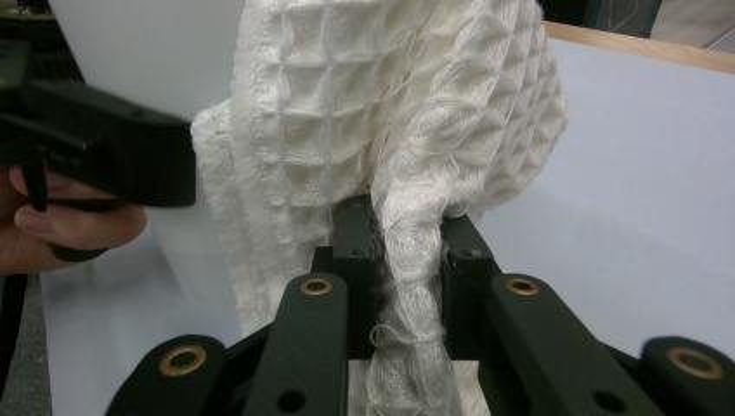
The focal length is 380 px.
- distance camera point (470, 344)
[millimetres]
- In camera coordinates, point (470, 344) has a depth of 79 mm.
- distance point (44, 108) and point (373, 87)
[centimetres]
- Measured point to point, point (44, 108) and point (373, 87) are 7.7 cm apart.
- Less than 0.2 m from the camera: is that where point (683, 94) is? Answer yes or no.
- No.
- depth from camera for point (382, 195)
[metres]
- The z-distance from the camera to point (382, 195) is 0.090 m.
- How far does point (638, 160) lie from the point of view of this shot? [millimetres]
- The distance between the lens and point (638, 160) is 248 mm.
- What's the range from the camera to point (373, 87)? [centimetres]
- Looking through the camera, point (373, 87) is about 8.9 cm away.
